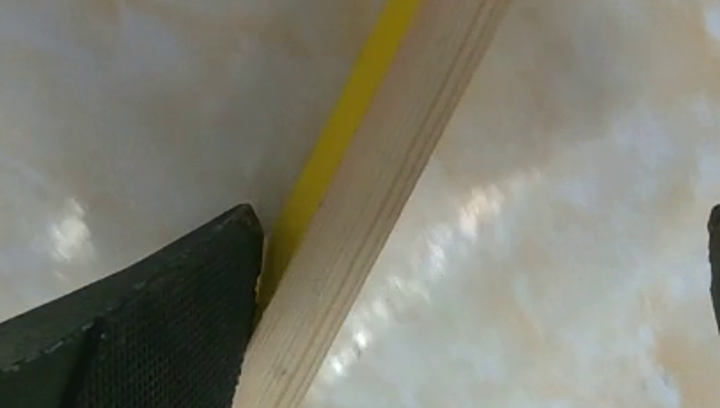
What distance is the point at column 618, row 252 from the camera at, in inches? Tell me briefly.
=> The camera is 7.0 inches from the point at column 618, row 252.
What distance is the point at column 410, row 213 from the camera at, in inches? Tell me briefly.
=> The camera is 6.4 inches from the point at column 410, row 213.
What distance is the point at column 116, row 197 from the camera at, in inches? Tell me briefly.
=> The camera is 6.0 inches from the point at column 116, row 197.
What distance is the point at column 616, row 181 from the camera at, in inches? Tell me briefly.
=> The camera is 6.7 inches from the point at column 616, row 181.
What distance is the point at column 116, row 68 from the camera at, in inches? Tell me briefly.
=> The camera is 5.6 inches from the point at column 116, row 68.
